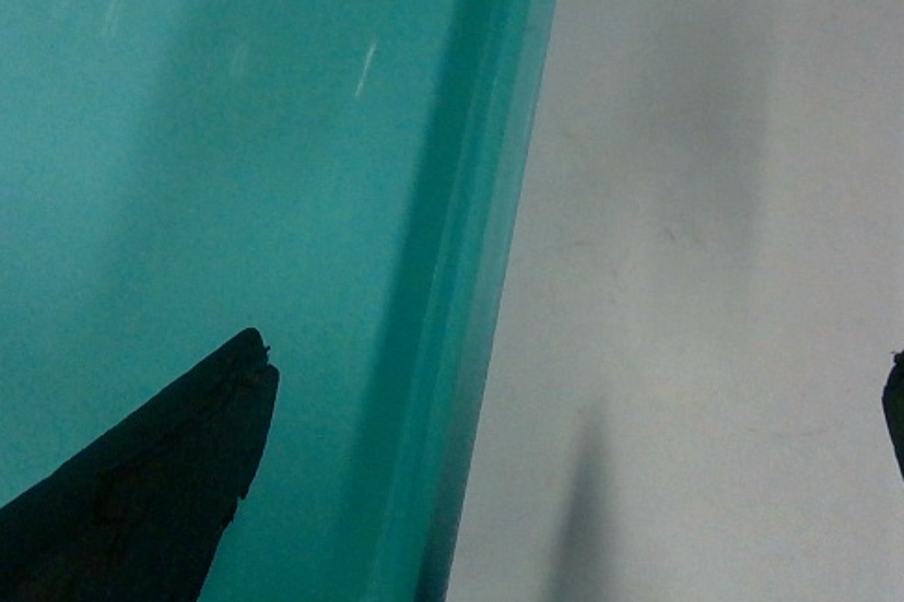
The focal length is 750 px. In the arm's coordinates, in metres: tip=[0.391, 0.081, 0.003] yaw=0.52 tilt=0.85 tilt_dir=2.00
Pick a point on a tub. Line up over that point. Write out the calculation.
Tub: at (188, 63)
Spot straight below the gripper: (510, 396)
Error right in the picture ≈ -0.094 m
Error up in the picture ≈ 0.090 m
Picture right, in the arm's axes = (cos(yaw), sin(yaw)) = (cos(0.52), sin(0.52)) = (0.868, 0.497)
Picture up, in the arm's axes = (-sin(yaw), cos(yaw)) = (-0.497, 0.868)
Move = error right × picture right + error up × picture up = -0.094 × (0.868, 0.497) + 0.090 × (-0.497, 0.868) = (-0.126, 0.031) m
New position = tip + move = (0.391, 0.081) + (-0.126, 0.031) = (0.265, 0.112) m
Distance to move = √((-0.126)² + 0.031²) = 0.130 m
Lined up already (within 0.02 m)? 0.130 ≥ 0.02, so no
